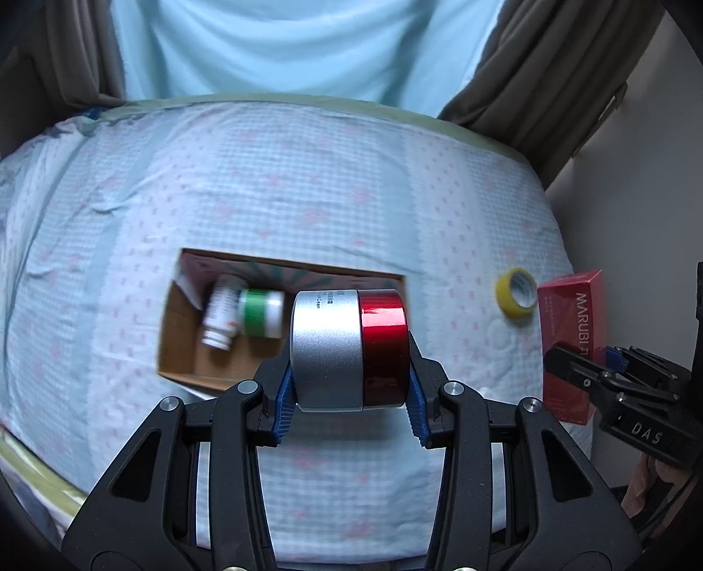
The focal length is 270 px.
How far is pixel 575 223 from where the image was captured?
66.3cm

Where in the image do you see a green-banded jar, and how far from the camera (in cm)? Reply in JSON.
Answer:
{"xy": [261, 314], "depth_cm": 31.7}

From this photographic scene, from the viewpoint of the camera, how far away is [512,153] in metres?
0.682

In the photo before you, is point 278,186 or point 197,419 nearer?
point 197,419

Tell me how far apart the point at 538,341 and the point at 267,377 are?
548 mm

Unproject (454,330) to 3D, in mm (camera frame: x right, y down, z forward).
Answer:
(171, 104, 423)

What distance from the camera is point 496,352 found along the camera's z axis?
0.419 meters

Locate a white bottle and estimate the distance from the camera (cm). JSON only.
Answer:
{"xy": [219, 314], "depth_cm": 31.8}

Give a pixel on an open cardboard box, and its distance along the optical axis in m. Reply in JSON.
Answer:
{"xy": [179, 334], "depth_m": 0.290}

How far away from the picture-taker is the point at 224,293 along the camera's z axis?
1.081ft

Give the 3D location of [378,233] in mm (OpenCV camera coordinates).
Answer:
(45, -61, 464)

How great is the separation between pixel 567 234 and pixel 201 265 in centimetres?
101.7

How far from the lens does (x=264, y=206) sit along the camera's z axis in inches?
17.51

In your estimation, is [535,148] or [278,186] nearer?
[278,186]

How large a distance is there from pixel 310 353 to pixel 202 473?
0.359 meters

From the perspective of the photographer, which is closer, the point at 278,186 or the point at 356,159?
the point at 278,186

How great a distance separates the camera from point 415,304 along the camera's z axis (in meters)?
0.429

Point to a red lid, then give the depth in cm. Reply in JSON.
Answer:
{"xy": [384, 349], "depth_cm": 9.5}

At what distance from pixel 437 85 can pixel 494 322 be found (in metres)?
0.782

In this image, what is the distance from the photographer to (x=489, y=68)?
49.7 cm

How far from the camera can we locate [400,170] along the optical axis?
53.7cm

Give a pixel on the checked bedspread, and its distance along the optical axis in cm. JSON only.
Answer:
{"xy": [308, 184], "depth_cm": 47.9}

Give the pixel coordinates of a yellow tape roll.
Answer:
(516, 298)
